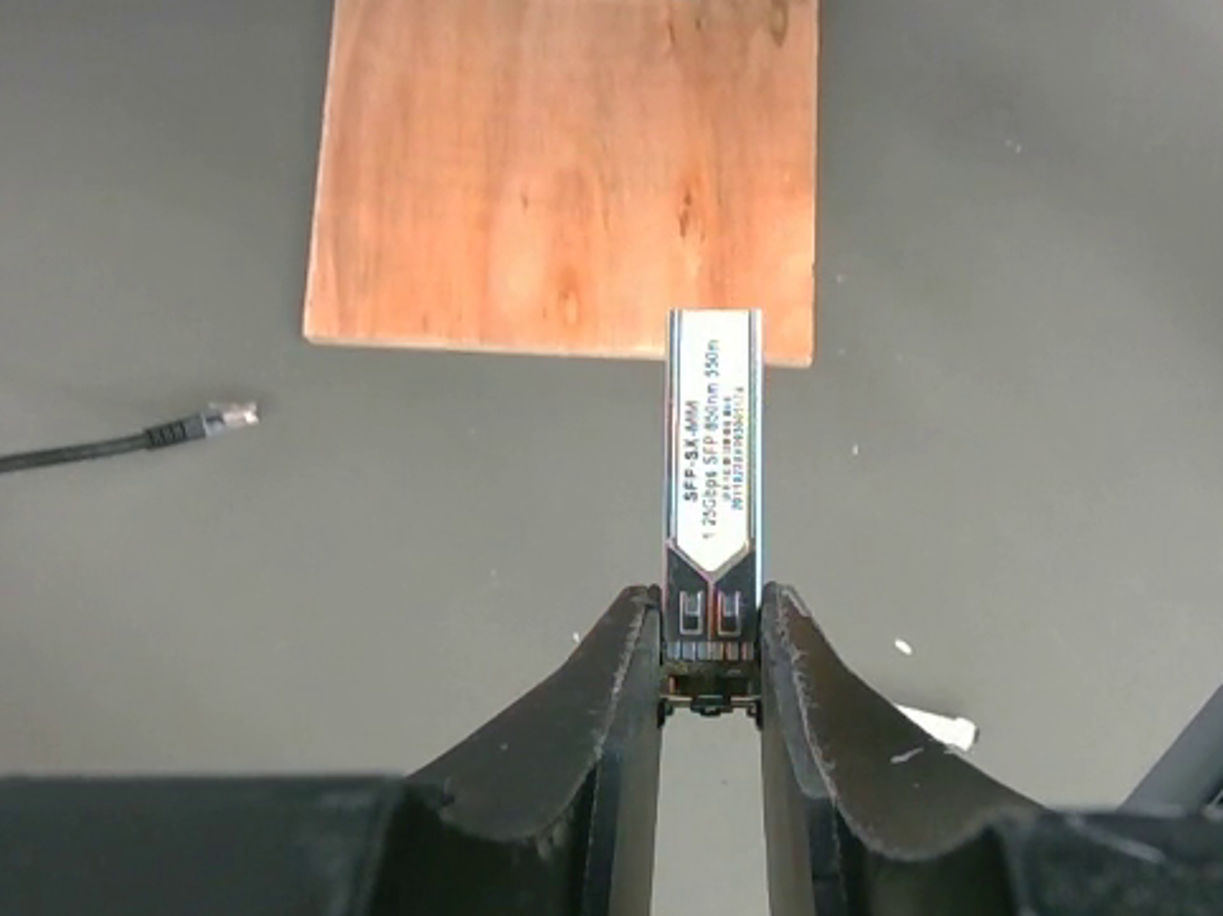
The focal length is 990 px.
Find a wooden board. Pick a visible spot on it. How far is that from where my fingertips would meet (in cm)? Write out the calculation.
Where the fingertips would meet: at (709, 609), depth ~ 14.9 cm
Wooden board: at (564, 128), depth ~ 44.8 cm
Forward = object depth - fingertip depth = 44.8 - 14.9 = 29.9 cm
Right of the fingertips ~ -6.4 cm
Down from the fingertips ~ -17.9 cm
Distance = sqrt(forward**2 + right**2 + down**2) = sqrt(29.9**2 + (-6.4)**2 + (-17.9)**2) = 35.4 cm
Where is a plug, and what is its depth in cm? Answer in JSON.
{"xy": [711, 468], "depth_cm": 13.5}
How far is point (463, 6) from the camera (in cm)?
45.2
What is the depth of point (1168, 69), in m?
0.488
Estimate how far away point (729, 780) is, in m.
0.426
